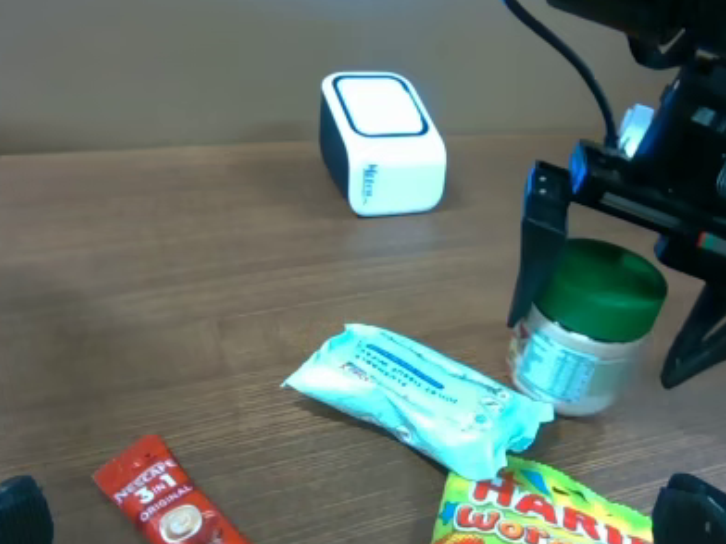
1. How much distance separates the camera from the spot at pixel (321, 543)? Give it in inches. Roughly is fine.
10 in
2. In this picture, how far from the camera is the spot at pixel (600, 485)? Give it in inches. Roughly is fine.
12 in
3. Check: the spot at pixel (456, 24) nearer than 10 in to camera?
no
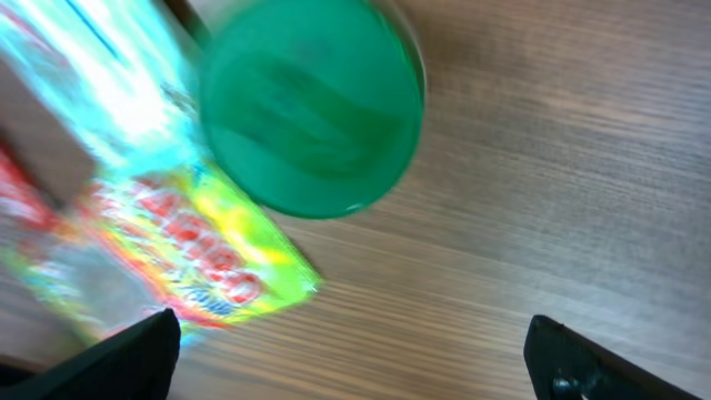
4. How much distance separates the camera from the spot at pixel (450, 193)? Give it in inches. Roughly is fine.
8 in
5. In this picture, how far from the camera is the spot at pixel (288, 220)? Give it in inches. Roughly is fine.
9 in
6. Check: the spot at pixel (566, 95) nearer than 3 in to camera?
no
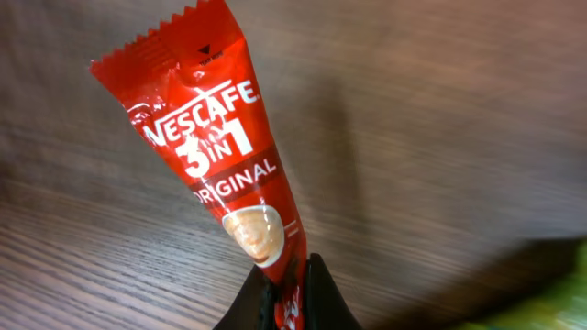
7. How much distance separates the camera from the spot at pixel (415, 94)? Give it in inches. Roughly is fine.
5 in
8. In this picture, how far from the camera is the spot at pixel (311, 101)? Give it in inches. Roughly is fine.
5 in
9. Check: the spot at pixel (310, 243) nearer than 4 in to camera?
no
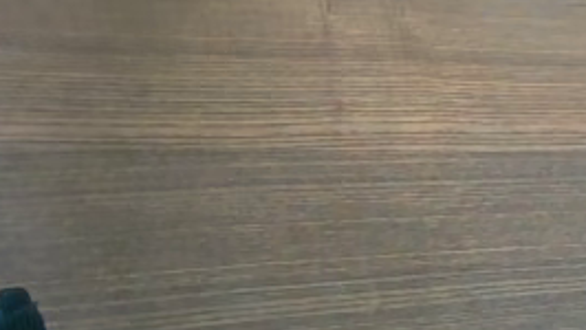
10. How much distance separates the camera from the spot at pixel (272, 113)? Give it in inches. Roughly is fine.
11 in
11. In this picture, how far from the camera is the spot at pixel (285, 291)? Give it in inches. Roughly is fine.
9 in
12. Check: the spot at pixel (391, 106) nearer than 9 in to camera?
no
